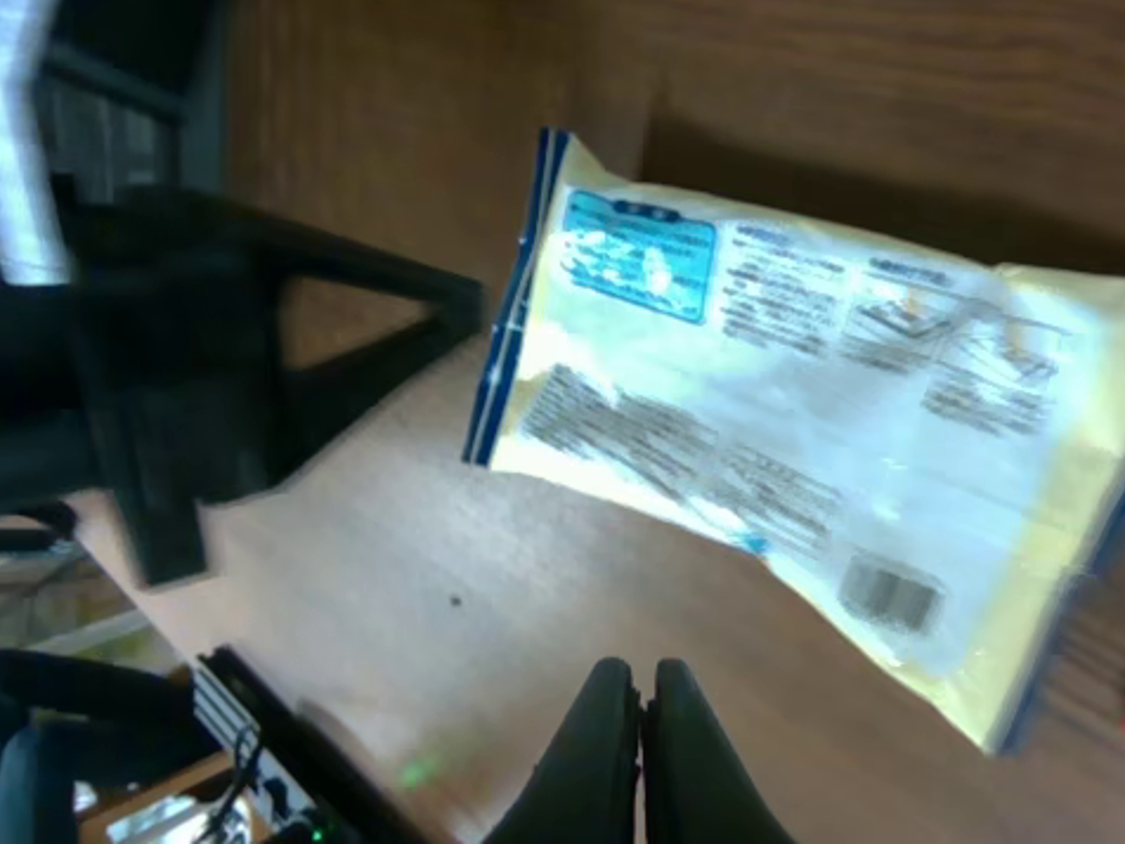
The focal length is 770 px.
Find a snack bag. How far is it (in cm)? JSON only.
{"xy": [882, 407], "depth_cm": 21.5}
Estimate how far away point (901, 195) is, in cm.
23.8
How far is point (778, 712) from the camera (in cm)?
29.9
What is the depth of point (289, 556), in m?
0.517
